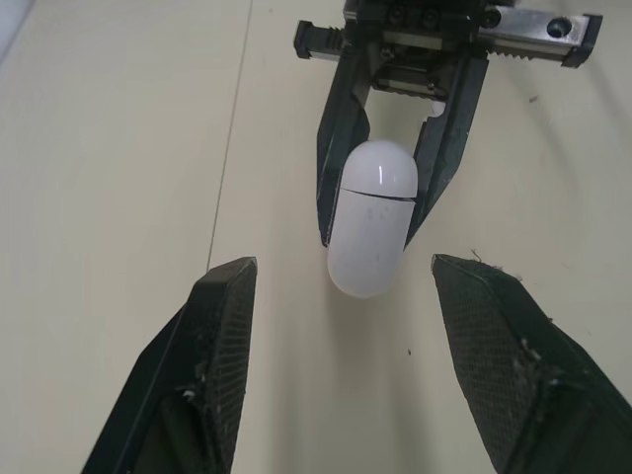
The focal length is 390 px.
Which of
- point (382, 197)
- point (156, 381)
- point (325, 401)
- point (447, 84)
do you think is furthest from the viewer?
point (325, 401)

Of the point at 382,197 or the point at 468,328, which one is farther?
the point at 382,197

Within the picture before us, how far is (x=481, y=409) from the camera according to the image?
3.01 inches

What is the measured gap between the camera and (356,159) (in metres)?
0.112

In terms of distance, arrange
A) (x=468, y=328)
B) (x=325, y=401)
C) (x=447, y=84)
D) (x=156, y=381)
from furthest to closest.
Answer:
(x=325, y=401) → (x=447, y=84) → (x=468, y=328) → (x=156, y=381)

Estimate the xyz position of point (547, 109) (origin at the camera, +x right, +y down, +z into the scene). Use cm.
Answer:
(14.8, -8.2, 24.6)

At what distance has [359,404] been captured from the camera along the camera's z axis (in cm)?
20.5

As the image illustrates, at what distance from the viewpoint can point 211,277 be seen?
8.1 centimetres

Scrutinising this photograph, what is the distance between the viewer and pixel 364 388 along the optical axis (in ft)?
0.681

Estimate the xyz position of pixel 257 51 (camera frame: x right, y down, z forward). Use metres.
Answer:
(-0.057, -0.176, 0.368)

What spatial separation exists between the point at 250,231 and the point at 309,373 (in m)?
0.110

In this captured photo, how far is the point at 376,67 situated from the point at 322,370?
15.8cm

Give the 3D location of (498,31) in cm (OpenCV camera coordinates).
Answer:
(5.9, -6.7, 12.6)

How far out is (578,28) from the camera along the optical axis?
0.121 metres

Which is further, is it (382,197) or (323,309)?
(323,309)

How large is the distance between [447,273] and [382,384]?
13.2 cm

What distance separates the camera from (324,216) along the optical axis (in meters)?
0.128

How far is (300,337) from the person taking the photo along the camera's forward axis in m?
0.231

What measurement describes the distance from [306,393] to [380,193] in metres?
0.150

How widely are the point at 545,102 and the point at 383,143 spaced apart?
194 millimetres

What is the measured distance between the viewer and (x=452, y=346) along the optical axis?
9.3cm

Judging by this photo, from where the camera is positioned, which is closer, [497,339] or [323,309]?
[497,339]

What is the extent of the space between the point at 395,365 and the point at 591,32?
6.49 inches
